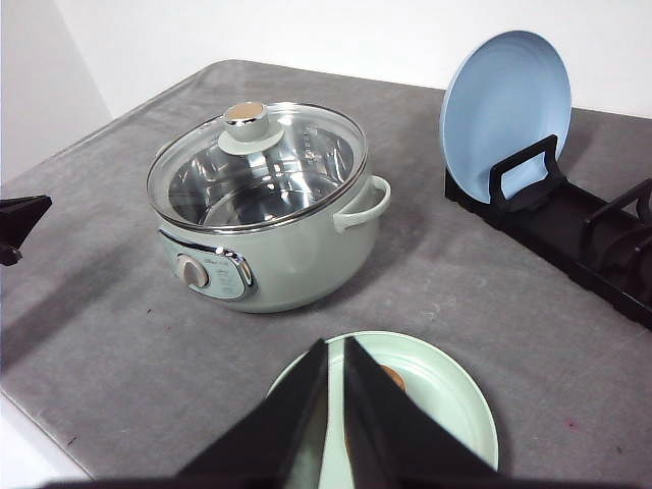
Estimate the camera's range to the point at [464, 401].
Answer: Roughly 39.9 centimetres from the viewpoint.
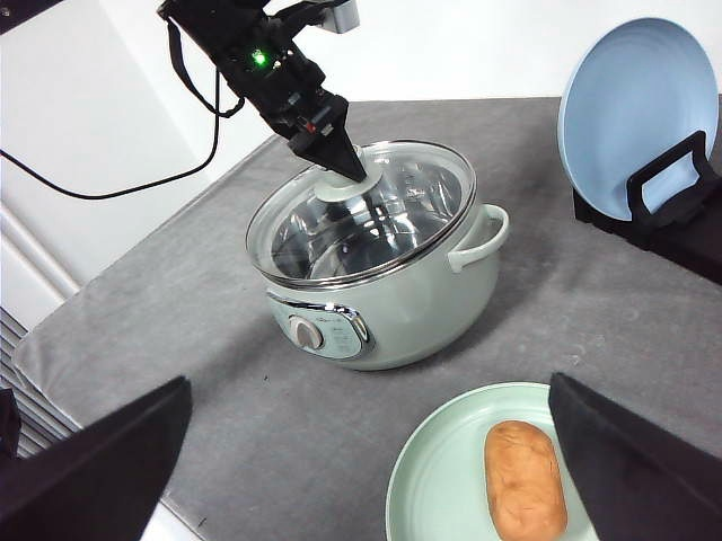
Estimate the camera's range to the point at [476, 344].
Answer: Roughly 51.3 centimetres from the viewpoint.
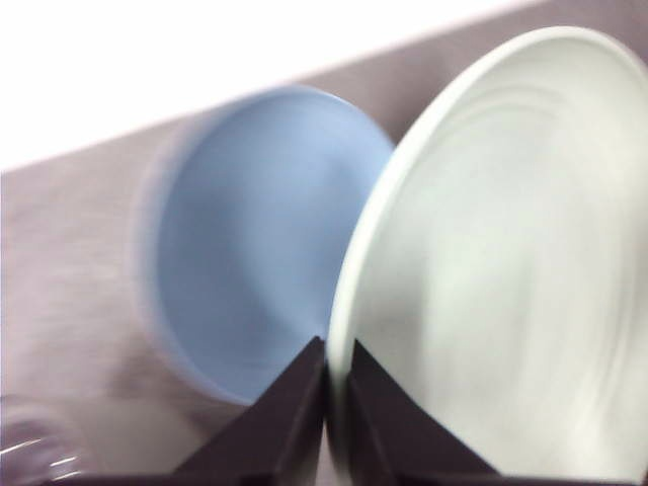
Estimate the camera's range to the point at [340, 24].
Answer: Roughly 45.1 centimetres from the viewpoint.
